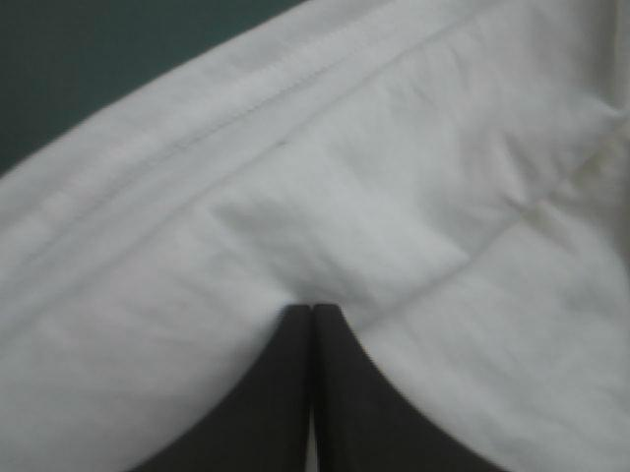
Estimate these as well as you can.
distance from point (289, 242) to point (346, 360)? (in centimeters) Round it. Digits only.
4
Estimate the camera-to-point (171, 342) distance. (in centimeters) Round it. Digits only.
11
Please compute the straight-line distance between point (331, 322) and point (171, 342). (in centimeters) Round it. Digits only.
4
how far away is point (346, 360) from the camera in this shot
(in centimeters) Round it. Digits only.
9
